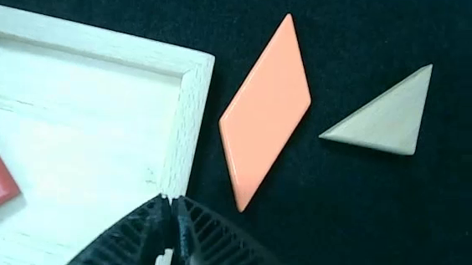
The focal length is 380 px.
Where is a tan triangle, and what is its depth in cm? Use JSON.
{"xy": [380, 119], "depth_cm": 14.2}
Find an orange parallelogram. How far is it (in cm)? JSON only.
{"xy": [265, 111], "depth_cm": 13.9}
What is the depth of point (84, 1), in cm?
14.5
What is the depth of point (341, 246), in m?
0.149
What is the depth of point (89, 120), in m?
0.144
